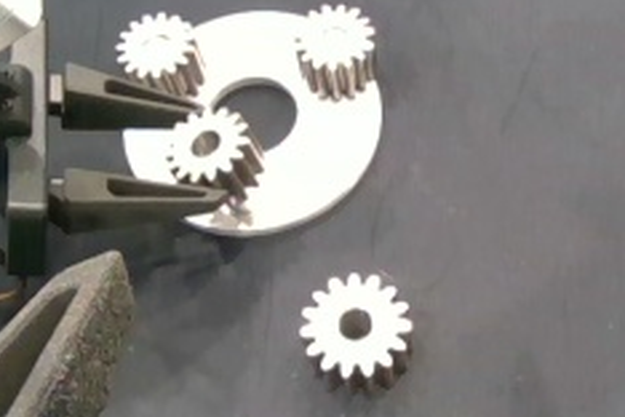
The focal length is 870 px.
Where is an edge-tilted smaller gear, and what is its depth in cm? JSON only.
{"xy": [161, 60], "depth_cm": 44.0}
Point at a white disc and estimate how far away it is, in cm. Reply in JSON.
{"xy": [321, 159], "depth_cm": 44.9}
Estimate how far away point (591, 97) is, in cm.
46.3
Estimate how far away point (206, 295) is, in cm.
43.3
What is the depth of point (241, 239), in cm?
44.3
